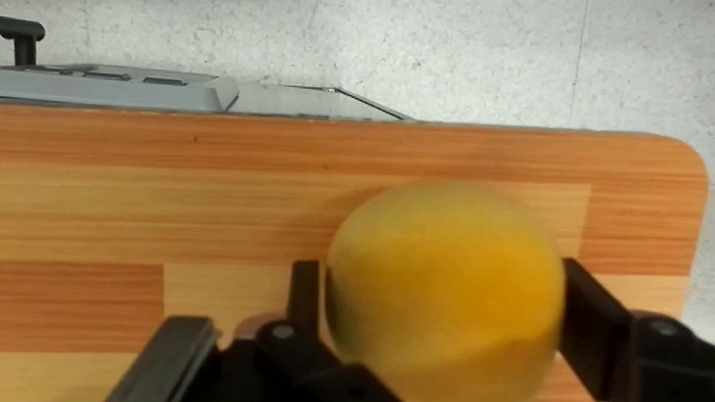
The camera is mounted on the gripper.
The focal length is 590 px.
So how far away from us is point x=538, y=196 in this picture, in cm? That's 19.3 centimetres.
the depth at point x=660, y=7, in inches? About 31.1 inches.
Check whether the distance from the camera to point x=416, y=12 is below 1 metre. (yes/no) Yes.
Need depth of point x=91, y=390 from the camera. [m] It's about 0.185 metres away.
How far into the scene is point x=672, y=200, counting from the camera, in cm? About 19.9 centimetres.
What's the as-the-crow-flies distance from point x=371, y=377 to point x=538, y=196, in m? Just about 0.114 metres.
